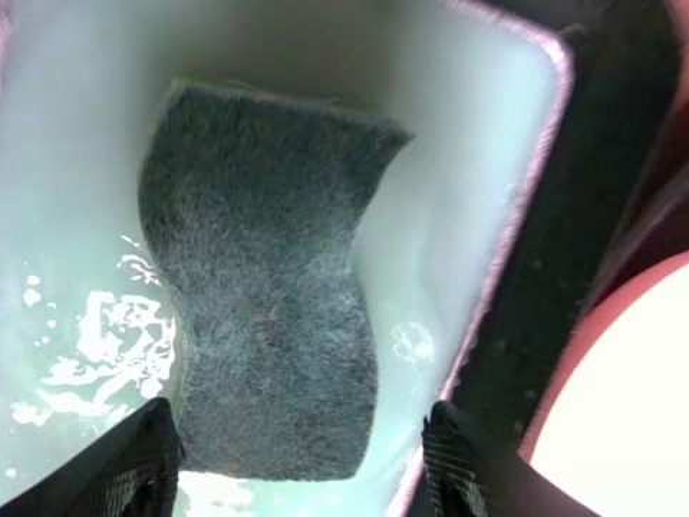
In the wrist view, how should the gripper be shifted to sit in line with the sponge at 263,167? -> 0.9 cm left and 4.0 cm up
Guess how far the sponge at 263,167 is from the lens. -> roughly 12.2 cm
